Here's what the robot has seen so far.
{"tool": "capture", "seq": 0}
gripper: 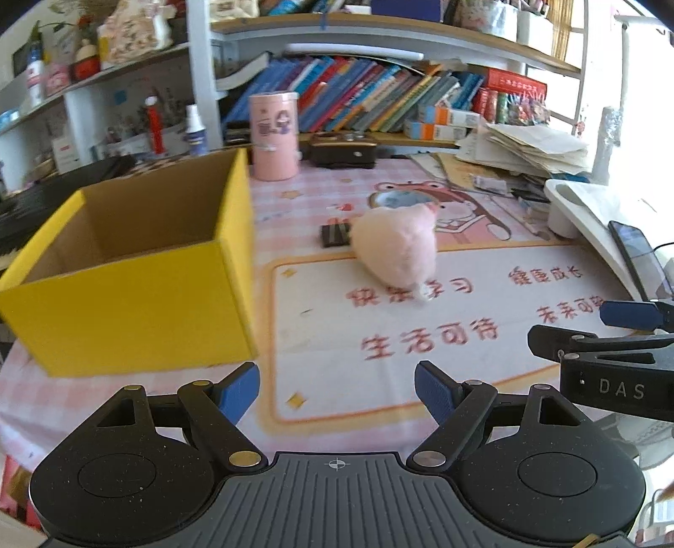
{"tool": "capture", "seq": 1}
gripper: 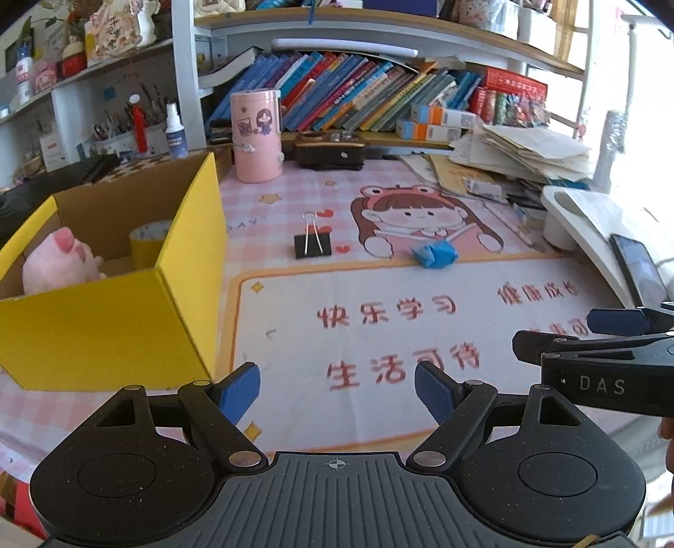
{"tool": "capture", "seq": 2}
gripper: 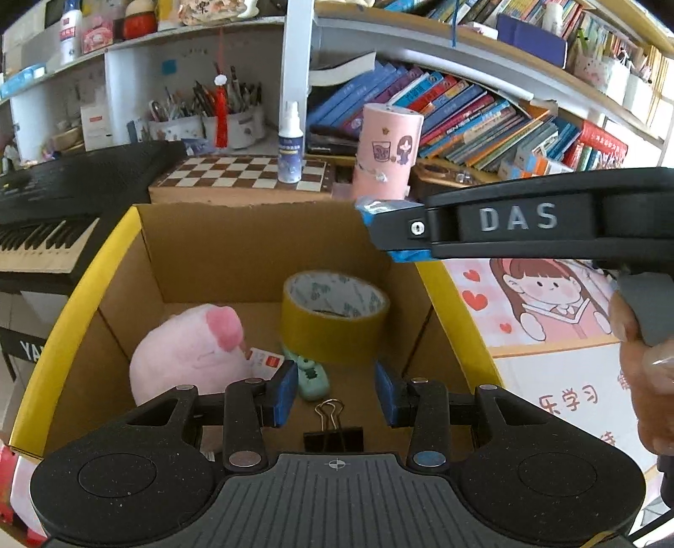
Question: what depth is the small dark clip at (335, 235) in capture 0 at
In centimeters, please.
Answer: approximately 37.3 centimetres

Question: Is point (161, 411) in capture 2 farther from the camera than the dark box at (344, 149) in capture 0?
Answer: no

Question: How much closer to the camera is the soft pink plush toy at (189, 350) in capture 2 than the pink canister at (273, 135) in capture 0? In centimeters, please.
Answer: 34.6 centimetres

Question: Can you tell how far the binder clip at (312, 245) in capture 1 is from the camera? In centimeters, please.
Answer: approximately 35.0 centimetres

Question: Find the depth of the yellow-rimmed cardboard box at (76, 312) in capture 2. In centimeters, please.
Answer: approximately 13.8 centimetres

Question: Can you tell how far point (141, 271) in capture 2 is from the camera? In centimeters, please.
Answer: approximately 23.4 centimetres

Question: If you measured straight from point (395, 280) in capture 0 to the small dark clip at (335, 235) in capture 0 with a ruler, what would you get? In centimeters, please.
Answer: approximately 11.1 centimetres

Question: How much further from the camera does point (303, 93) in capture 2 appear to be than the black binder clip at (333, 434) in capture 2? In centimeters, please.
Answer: approximately 23.0 centimetres

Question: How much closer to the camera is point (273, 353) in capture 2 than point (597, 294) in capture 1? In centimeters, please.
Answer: 4.7 centimetres

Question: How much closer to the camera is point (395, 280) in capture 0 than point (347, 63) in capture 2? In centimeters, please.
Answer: 13.7 centimetres

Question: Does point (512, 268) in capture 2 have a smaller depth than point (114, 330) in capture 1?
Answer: no

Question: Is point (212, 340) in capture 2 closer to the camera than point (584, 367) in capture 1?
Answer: no

